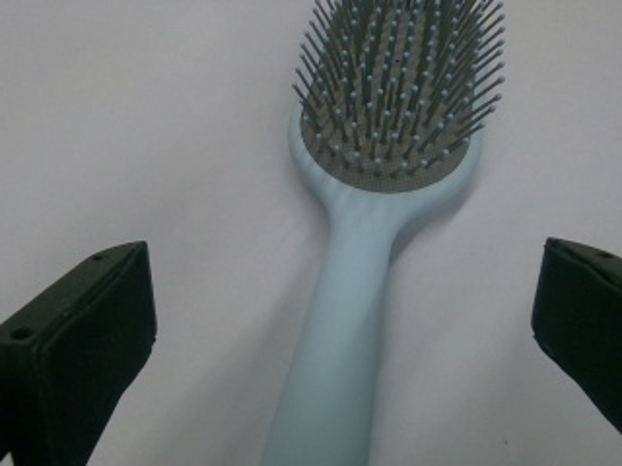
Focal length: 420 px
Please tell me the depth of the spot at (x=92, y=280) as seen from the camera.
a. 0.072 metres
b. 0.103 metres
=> a.
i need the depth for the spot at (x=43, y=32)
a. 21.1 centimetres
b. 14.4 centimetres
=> a.
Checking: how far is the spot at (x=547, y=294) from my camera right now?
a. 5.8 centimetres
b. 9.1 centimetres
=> b.
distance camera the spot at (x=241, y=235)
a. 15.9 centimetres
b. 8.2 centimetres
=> a.
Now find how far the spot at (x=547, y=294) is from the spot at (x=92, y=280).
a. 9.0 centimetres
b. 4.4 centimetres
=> a.
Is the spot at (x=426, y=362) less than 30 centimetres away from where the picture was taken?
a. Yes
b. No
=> a.
